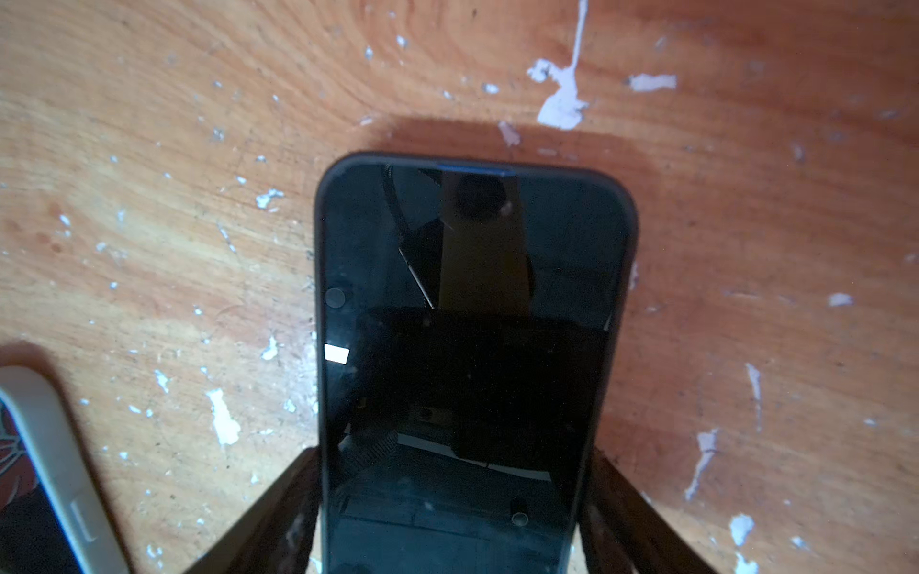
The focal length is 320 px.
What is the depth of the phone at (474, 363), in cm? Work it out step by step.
Real size ≈ 7.7 cm
Edge pixels: (319, 363), (610, 363)
Size in pixels = 610 − 319 = 291 px
Depth = focal length × real size ÷ size in pixels = 320 × 7.7 ÷ 291 = 8.5 cm
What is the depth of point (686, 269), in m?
0.083
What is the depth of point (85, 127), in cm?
9.7
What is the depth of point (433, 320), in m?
0.084
